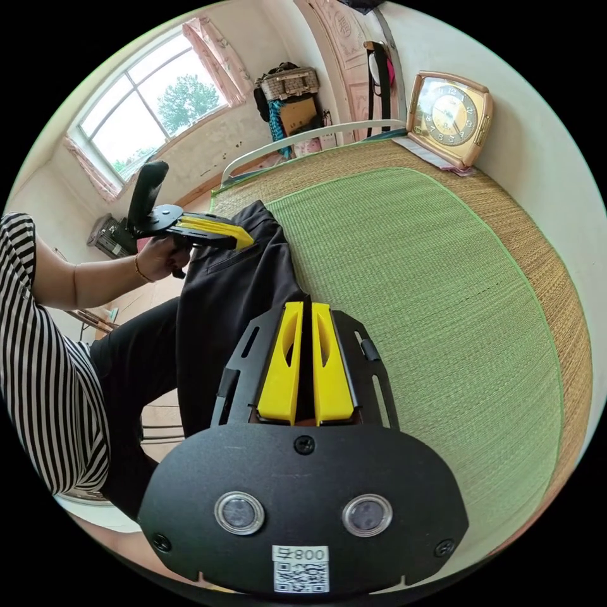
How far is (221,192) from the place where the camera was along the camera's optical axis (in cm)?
56.1

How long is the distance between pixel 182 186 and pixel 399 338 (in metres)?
3.298

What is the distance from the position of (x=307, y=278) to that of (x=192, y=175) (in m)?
2.999

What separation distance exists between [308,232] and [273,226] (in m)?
0.077

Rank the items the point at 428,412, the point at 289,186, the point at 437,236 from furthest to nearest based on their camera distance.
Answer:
the point at 289,186
the point at 437,236
the point at 428,412

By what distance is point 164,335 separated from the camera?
32.4 centimetres

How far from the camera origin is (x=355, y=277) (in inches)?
11.46

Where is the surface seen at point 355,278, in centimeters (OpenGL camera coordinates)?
(8.0, 5.0, -29.1)

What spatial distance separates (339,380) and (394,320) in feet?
0.688

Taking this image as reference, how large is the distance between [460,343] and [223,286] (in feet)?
1.401

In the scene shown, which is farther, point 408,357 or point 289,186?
point 289,186

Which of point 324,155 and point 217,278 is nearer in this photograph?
point 217,278

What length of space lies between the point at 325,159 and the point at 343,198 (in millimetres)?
288

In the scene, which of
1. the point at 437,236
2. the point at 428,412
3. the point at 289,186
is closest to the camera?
the point at 428,412

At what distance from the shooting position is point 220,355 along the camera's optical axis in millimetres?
286

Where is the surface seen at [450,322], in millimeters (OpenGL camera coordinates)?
(216, -22, -216)

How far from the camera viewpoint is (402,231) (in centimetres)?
30.4

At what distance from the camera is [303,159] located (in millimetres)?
539

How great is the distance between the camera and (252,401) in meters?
0.061

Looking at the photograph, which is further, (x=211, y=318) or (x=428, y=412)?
(x=211, y=318)

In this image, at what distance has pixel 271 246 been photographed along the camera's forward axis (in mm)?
327

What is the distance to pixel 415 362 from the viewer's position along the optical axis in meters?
0.214

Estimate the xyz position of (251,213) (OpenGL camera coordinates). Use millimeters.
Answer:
(-138, 236, -397)
